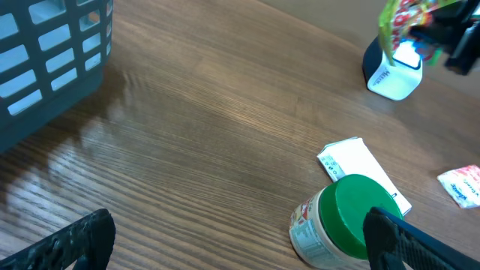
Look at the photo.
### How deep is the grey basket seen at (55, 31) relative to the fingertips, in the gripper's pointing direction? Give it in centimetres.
11.9 centimeters.

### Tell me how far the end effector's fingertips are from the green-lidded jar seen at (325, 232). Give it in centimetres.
13.1 centimeters.

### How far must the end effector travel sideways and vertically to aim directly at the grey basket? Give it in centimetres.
13.3 centimeters left, 6.3 centimeters up.

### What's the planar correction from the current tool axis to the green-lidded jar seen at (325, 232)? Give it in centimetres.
7.0 centimeters right, 8.4 centimeters down.

